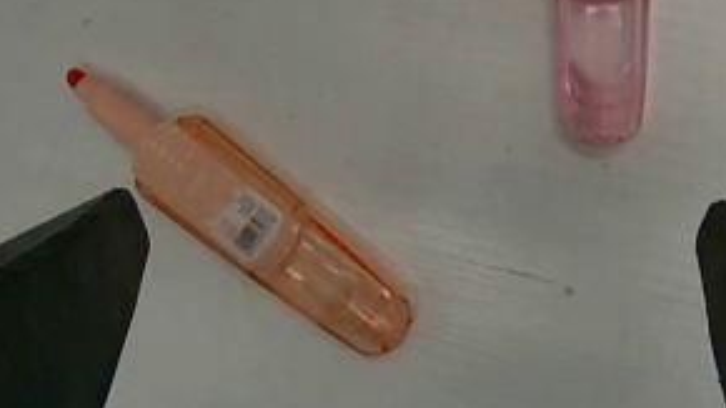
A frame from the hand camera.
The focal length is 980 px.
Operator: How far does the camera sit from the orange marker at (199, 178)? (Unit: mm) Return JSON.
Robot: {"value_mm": 261}
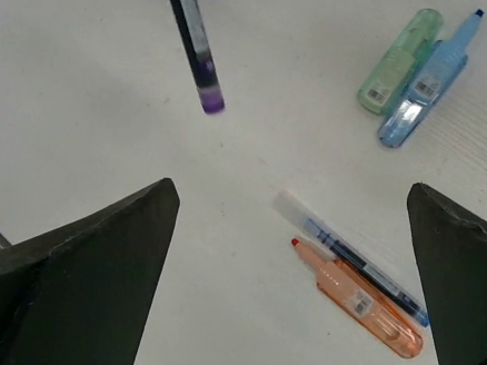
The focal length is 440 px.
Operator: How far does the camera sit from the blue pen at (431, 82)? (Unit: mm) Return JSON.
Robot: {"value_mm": 306}
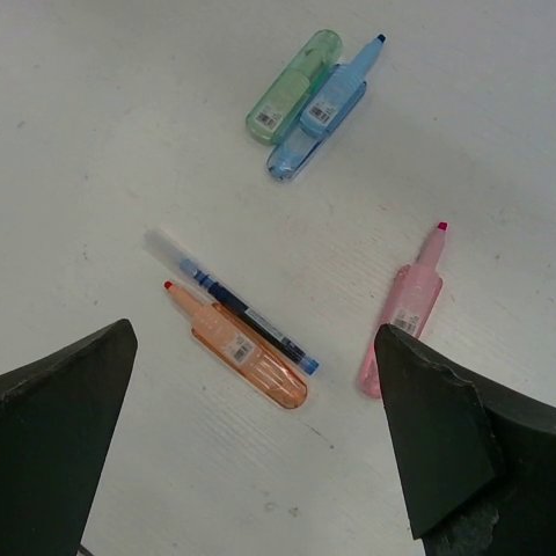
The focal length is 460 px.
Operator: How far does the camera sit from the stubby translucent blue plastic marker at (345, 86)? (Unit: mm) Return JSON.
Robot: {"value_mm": 289}
